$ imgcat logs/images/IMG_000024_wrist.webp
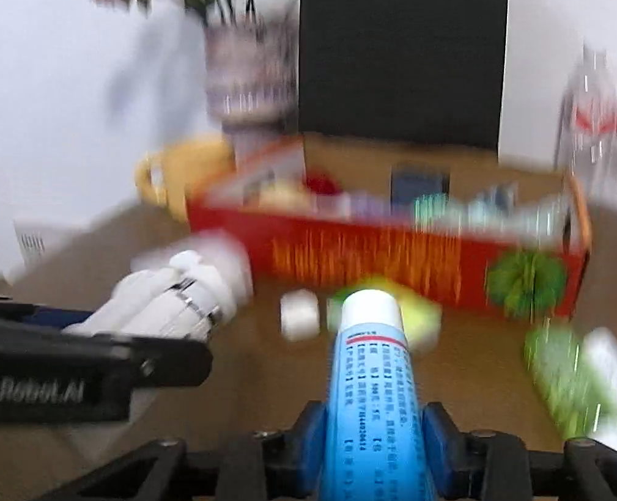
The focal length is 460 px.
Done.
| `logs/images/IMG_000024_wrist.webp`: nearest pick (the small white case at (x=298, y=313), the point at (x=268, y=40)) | the small white case at (x=298, y=313) |
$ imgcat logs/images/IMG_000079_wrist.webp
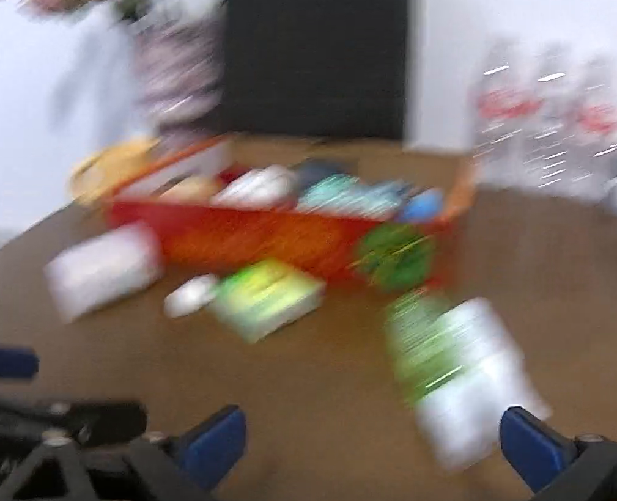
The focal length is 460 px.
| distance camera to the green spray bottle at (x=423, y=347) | 24.8 centimetres |
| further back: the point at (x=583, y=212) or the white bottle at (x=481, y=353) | the point at (x=583, y=212) |
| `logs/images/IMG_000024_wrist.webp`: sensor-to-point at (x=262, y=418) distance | 24.4 centimetres |
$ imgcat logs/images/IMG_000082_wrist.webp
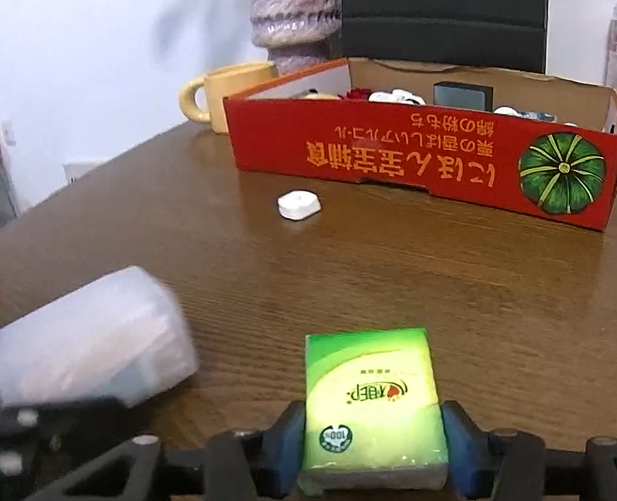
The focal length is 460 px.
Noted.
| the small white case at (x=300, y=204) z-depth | 32.0 centimetres |
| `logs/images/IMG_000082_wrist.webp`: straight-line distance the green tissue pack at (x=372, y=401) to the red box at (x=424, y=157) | 22.4 centimetres |
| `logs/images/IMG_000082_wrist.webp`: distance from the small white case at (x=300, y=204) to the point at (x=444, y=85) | 23.5 centimetres |
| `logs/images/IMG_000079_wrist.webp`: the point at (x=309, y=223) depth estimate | 33.8 centimetres |
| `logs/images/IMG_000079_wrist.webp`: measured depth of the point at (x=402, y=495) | 18.6 centimetres |
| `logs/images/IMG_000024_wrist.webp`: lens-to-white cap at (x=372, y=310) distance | 17.6 centimetres |
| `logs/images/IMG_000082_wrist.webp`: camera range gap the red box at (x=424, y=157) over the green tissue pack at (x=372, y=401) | 18.3 centimetres |
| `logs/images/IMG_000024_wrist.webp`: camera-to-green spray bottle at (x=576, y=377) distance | 20.9 centimetres |
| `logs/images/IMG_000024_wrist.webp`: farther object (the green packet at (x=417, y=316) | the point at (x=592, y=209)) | the point at (x=592, y=209) |
